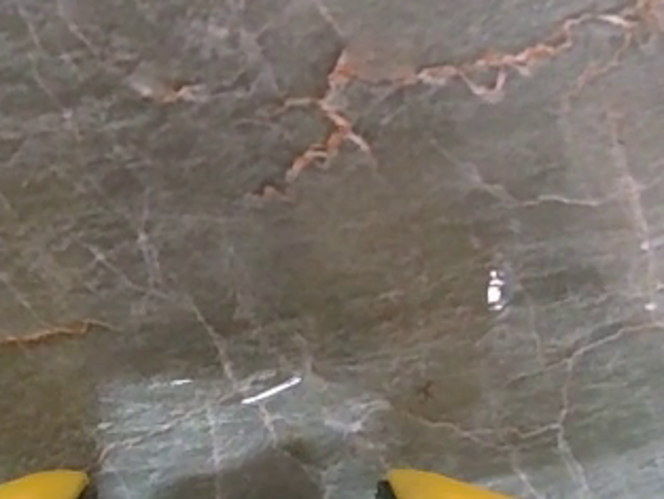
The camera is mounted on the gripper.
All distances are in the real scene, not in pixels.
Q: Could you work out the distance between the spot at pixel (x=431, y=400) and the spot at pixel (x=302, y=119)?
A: 3.7 cm
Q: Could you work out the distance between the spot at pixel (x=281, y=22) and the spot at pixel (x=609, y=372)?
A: 5.5 cm
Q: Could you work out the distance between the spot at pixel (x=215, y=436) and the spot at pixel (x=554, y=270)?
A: 4.1 cm
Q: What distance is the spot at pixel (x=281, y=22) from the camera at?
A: 7.4 cm
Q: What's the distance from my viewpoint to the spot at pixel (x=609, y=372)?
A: 9.9 cm
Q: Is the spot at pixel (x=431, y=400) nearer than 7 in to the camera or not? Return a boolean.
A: true
